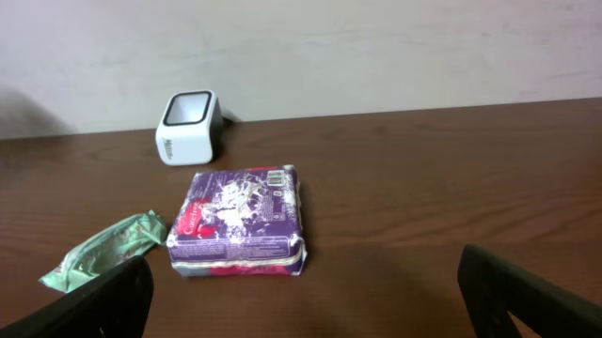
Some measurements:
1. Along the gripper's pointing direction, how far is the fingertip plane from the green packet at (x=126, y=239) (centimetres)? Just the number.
19.7
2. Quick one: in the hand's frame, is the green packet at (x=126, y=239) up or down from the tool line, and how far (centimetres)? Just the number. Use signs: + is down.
13.9
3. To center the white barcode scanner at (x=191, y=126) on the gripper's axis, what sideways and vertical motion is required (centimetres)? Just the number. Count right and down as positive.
[-16.7, 6.5]
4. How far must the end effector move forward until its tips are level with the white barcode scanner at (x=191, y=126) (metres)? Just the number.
0.380
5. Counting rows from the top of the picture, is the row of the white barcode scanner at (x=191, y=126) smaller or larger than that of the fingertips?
smaller
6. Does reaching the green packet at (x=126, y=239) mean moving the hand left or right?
left
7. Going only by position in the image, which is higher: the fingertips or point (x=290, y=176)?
point (x=290, y=176)
